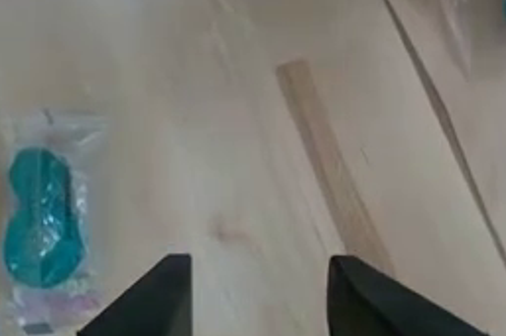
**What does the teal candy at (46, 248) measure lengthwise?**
4.2 centimetres

